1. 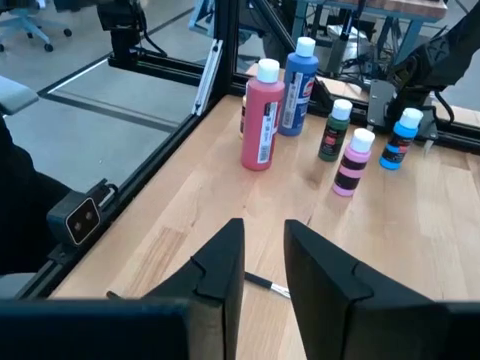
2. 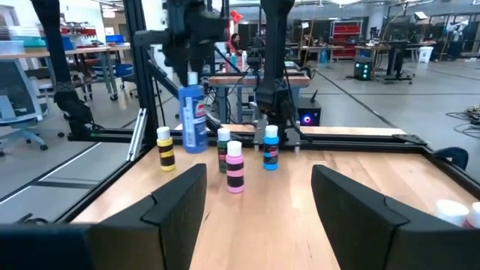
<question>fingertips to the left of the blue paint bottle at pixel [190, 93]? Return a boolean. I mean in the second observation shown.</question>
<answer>false</answer>
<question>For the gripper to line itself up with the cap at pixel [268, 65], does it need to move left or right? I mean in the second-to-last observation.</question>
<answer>right</answer>
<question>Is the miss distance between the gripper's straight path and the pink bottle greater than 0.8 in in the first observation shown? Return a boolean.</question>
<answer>true</answer>
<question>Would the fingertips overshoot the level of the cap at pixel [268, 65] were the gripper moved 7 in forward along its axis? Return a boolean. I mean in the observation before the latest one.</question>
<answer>false</answer>
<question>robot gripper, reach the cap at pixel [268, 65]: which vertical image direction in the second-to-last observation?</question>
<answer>up</answer>
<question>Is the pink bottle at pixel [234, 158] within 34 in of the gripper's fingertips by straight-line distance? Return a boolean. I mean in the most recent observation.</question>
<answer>true</answer>
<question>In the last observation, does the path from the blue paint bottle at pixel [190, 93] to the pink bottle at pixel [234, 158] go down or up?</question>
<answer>down</answer>
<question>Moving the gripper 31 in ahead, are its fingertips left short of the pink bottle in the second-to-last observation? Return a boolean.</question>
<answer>false</answer>
